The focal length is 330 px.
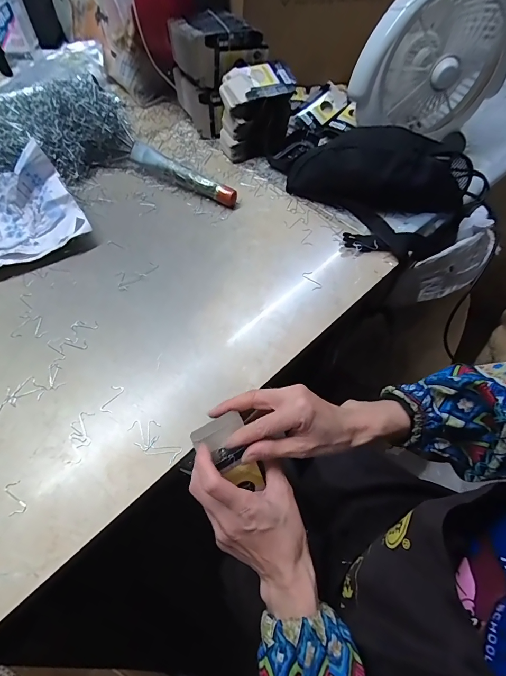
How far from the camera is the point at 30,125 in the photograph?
537 millimetres

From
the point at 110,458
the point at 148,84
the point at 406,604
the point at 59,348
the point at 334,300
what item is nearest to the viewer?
the point at 406,604

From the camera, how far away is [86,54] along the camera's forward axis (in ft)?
2.362

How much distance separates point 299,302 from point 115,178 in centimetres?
40.9

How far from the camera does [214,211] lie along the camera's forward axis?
559mm

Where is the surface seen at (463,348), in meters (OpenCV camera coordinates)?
(0.676, 0.043, 1.111)

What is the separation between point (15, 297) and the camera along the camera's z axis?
45.4 centimetres

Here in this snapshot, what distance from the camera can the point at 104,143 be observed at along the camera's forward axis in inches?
23.76

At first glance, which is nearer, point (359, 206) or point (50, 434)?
point (50, 434)

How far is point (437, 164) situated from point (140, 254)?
46.5cm

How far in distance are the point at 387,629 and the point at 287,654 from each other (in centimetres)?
8.8

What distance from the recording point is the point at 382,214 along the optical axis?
1.879ft

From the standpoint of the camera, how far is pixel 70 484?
0.327 meters

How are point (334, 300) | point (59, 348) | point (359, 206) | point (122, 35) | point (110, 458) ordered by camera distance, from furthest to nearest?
1. point (122, 35)
2. point (359, 206)
3. point (334, 300)
4. point (59, 348)
5. point (110, 458)

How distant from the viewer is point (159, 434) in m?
0.364

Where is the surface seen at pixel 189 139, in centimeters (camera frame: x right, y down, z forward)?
(-12.8, -38.4, 68.3)

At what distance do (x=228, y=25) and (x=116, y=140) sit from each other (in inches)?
10.17

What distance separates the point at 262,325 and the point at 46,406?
0.955 feet

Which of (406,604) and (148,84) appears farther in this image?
(148,84)

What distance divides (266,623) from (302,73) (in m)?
1.046

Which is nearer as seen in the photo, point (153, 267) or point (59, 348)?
point (59, 348)

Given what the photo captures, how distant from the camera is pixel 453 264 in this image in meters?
0.581

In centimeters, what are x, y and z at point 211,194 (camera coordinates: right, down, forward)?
(-7.2, -23.3, 56.9)
